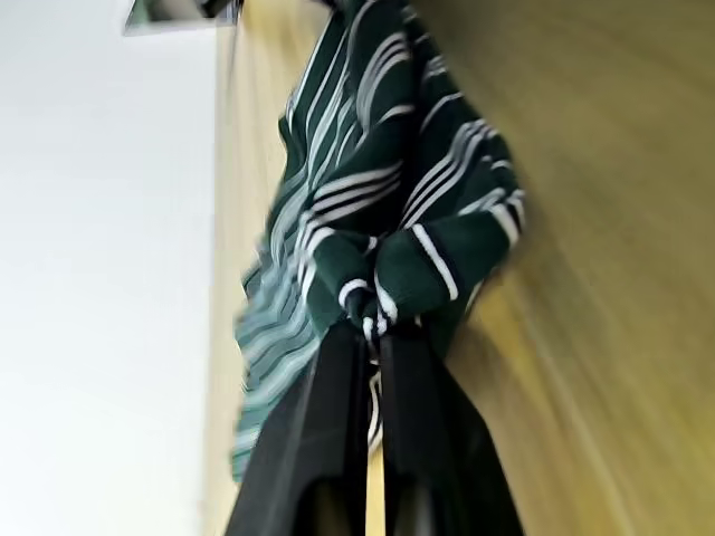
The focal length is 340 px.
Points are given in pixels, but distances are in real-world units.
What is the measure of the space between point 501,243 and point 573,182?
0.072 ft

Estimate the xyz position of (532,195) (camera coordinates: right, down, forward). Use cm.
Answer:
(4.4, -2.4, 8.8)

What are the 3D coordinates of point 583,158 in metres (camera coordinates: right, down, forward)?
(0.051, -0.031, 0.079)

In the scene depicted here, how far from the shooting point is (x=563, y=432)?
77mm

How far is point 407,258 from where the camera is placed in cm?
8.3

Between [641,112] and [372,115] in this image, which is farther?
[372,115]

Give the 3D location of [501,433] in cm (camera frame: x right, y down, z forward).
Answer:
(3.7, 3.9, 9.1)

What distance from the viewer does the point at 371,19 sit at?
0.396ft

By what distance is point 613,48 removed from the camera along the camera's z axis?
0.07m

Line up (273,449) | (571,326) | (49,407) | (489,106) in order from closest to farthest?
(273,449) → (571,326) → (489,106) → (49,407)

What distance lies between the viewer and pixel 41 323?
0.55m

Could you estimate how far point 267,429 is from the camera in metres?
0.06

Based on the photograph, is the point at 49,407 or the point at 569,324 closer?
the point at 569,324

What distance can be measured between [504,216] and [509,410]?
0.166 feet

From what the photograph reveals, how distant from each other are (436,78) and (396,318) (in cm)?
8.2

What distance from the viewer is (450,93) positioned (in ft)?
0.35

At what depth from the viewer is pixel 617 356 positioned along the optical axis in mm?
69

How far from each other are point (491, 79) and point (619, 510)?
11.7cm

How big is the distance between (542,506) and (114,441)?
679mm

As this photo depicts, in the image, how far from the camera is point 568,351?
78 millimetres

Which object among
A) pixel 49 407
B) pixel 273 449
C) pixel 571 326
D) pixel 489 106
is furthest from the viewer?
pixel 49 407

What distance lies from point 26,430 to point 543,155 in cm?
75.5

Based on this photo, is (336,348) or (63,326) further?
(63,326)
